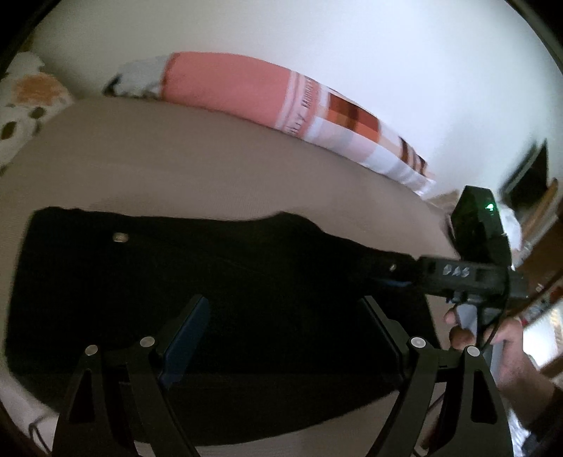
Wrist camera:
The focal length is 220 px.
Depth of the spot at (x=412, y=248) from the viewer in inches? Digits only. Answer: 17.1
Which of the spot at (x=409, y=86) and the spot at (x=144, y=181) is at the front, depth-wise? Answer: spot at (x=144, y=181)
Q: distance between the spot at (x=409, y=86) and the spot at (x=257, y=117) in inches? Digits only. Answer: 18.1
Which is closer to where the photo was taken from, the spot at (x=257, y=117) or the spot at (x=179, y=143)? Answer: spot at (x=179, y=143)
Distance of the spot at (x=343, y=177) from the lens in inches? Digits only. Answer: 18.4
